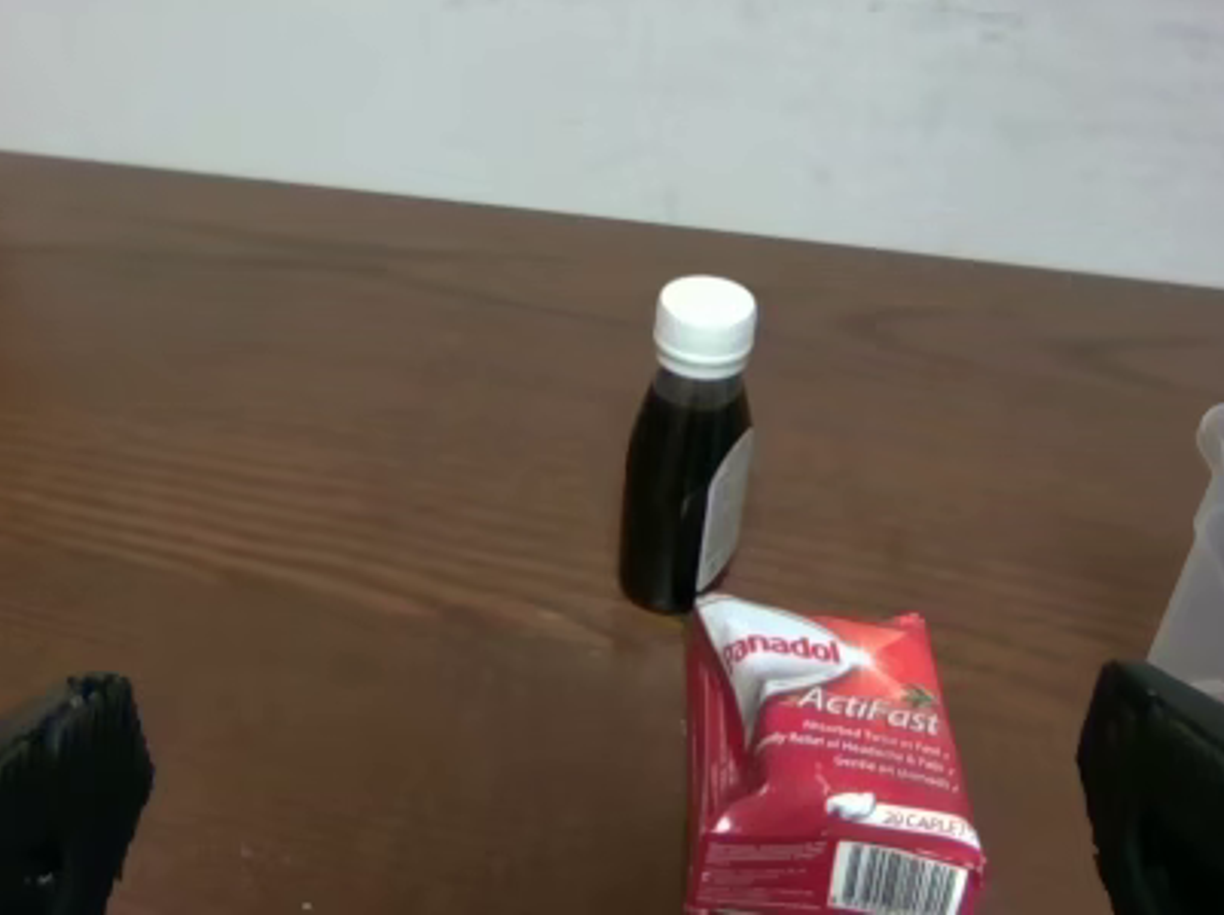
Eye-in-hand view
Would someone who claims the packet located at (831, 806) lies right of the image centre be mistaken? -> No
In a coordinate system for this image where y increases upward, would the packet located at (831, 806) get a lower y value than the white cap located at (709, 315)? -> Yes
